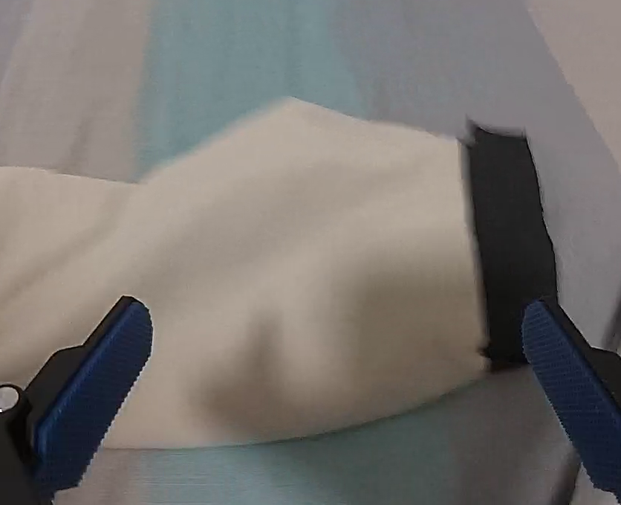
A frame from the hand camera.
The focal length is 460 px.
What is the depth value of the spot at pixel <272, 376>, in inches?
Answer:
9.2 inches.
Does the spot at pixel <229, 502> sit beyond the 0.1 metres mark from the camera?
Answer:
Yes.
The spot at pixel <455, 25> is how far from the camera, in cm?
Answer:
31.0 centimetres.
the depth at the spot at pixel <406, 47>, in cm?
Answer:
30.4 centimetres.
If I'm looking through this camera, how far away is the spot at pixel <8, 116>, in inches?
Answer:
11.9 inches.
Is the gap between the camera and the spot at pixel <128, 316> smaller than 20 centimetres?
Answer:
Yes.
